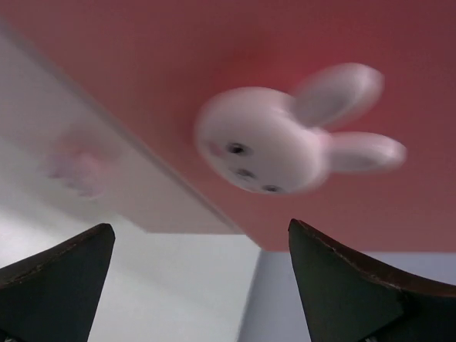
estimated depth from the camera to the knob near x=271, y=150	9.7 cm
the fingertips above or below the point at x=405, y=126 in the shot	Below
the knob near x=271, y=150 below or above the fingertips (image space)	Above
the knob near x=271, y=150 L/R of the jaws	Right
